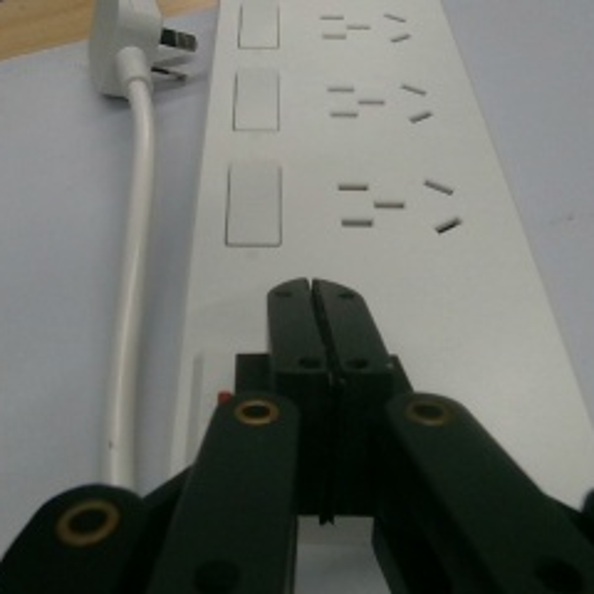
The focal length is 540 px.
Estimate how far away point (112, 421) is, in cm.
12.3
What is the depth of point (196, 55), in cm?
22.4
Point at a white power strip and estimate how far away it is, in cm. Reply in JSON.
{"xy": [355, 194], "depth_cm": 14.4}
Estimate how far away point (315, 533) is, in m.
0.09
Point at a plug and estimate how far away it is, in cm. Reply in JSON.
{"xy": [139, 25], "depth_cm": 18.6}
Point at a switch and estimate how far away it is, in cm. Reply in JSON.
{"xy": [253, 214], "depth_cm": 14.0}
